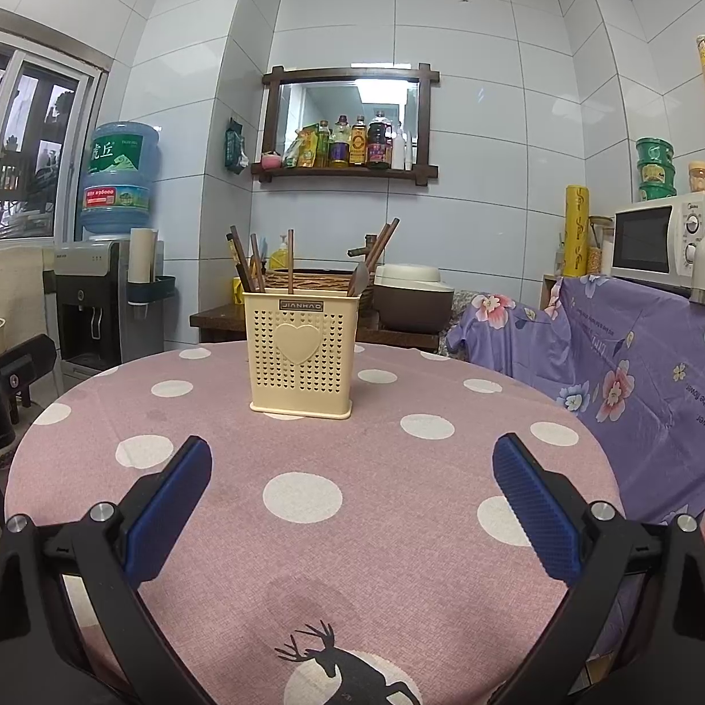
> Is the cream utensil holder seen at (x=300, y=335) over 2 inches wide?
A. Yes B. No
A
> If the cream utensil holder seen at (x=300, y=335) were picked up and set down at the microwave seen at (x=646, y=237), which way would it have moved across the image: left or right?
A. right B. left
A
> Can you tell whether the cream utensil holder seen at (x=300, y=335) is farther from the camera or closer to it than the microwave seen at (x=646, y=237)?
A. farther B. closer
B
